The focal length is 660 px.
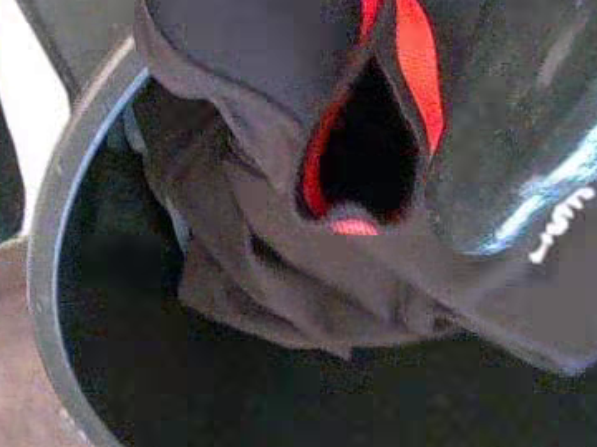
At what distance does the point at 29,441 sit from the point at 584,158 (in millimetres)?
640

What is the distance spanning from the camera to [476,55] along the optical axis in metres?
0.087

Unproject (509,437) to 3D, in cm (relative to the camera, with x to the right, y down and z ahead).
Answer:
(10.2, 10.5, 33.3)

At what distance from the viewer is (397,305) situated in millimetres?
315

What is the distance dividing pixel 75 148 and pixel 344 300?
0.590 feet

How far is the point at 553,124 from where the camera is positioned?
75 millimetres

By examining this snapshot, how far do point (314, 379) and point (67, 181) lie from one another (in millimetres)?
229

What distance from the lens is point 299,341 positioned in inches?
14.30

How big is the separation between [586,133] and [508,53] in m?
0.013

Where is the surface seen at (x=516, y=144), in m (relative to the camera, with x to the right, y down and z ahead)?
(0.025, -0.009, 0.082)

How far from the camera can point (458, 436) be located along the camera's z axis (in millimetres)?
346

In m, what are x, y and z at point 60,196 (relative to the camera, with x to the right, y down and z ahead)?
(-0.073, -0.009, 0.195)

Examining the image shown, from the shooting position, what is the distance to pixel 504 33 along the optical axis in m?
0.081

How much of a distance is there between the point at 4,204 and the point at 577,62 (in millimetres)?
72

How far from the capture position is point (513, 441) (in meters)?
0.331

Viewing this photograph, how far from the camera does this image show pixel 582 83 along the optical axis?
0.070 metres

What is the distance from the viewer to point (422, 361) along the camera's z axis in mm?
376
